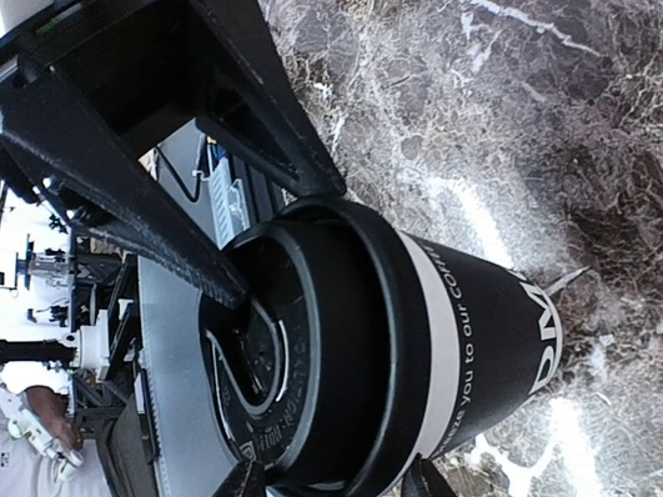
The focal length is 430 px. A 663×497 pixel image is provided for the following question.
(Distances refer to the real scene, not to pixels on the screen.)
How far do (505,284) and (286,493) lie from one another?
3.60 inches

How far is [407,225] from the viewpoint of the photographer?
9.51 inches

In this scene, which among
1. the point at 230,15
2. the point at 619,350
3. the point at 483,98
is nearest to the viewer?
the point at 230,15

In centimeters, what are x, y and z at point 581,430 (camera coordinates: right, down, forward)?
(10.4, 7.5, 14.6)

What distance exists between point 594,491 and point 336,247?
5.97 inches

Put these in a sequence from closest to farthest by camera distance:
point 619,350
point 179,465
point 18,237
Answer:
point 619,350 → point 179,465 → point 18,237

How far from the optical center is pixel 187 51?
0.126 meters

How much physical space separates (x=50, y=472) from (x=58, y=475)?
2.0 cm

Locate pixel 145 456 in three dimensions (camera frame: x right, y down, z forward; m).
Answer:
(-0.329, 0.364, 0.644)

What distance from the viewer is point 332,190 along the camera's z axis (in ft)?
0.390

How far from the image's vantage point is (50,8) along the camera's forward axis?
93 millimetres

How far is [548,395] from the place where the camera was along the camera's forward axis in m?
0.161

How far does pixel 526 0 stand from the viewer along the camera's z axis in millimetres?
185

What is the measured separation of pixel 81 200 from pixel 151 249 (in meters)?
0.033

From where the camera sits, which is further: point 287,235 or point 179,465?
point 179,465

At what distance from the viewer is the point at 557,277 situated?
0.543 ft

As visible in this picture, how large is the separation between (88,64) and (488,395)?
0.144 m

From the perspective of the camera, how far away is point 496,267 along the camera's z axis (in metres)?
0.141

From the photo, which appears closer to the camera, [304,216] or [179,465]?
[304,216]

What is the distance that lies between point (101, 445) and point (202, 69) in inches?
38.72

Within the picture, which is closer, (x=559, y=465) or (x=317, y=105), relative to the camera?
(x=559, y=465)

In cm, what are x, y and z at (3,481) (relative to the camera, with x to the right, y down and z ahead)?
(-75.5, 52.5, 67.5)

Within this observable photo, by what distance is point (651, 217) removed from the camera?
5.29 inches
